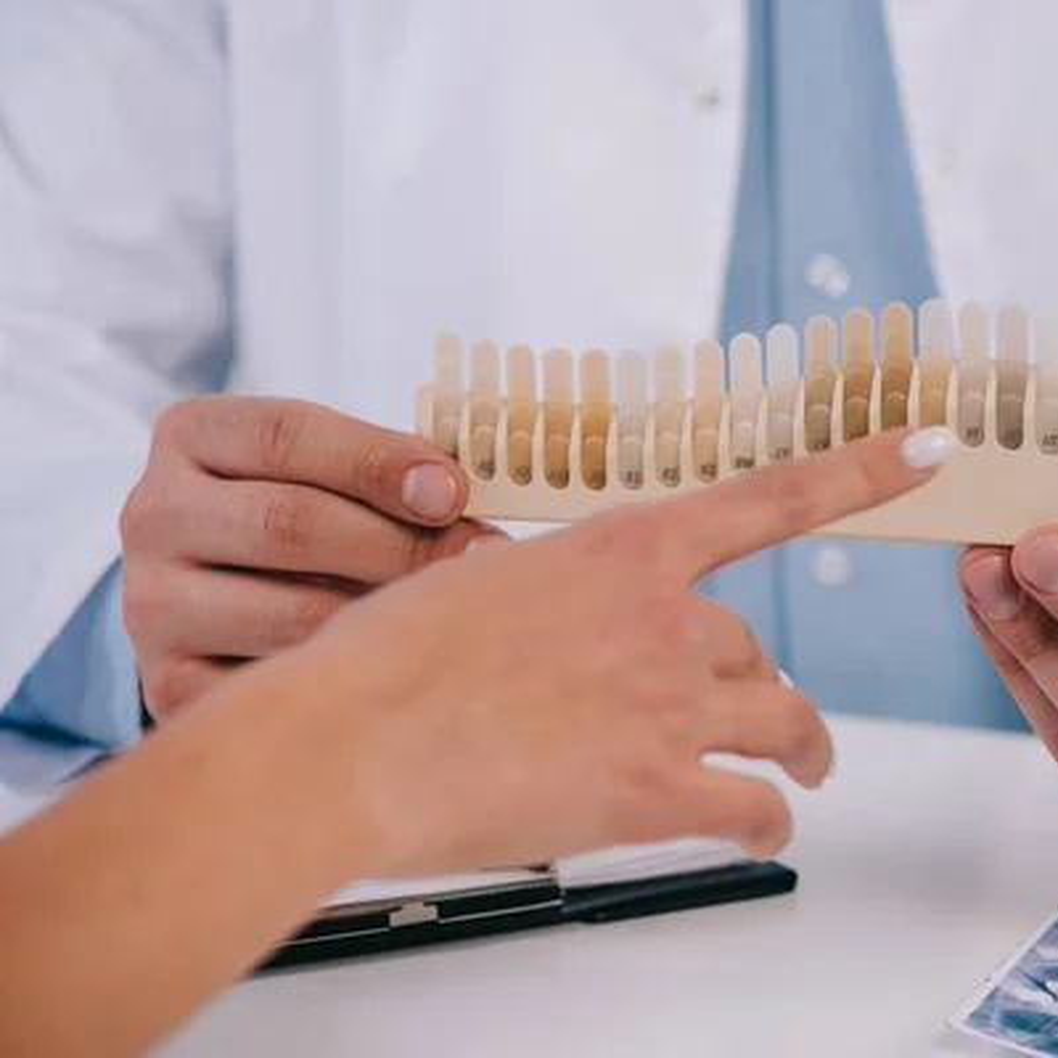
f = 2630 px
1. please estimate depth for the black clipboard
Approximately 67.2 cm
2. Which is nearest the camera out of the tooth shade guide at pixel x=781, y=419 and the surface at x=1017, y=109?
The tooth shade guide at pixel x=781, y=419
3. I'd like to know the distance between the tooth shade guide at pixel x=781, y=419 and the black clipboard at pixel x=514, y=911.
Approximately 14.4 cm
